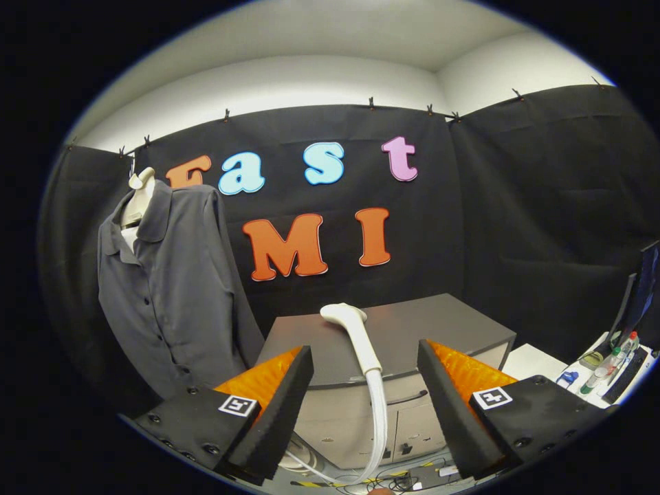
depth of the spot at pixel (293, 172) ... 1.106 m
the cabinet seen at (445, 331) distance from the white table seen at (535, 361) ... 0.749 m
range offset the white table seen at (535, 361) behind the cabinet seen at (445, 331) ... 0.105 m
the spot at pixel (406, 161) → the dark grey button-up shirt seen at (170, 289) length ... 1.319 m
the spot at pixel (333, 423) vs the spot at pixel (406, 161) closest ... The spot at pixel (333, 423)
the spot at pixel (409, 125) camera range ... 1.181 m
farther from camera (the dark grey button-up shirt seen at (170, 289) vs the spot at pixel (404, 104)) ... The spot at pixel (404, 104)
